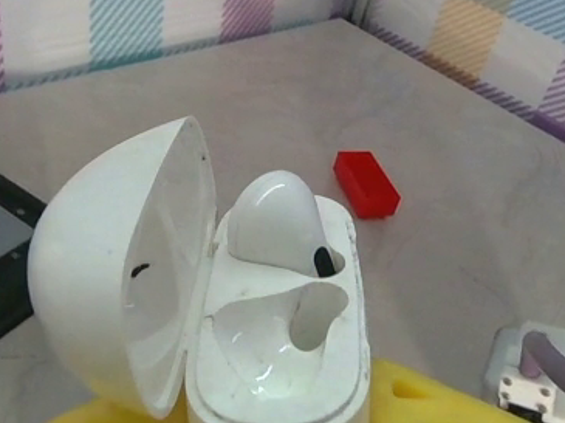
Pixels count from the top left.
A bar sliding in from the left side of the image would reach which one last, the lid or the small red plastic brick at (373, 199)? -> The small red plastic brick
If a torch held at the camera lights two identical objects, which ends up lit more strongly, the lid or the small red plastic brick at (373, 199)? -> The lid
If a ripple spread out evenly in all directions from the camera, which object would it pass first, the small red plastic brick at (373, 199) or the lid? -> The lid
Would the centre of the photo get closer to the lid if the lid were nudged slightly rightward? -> Yes
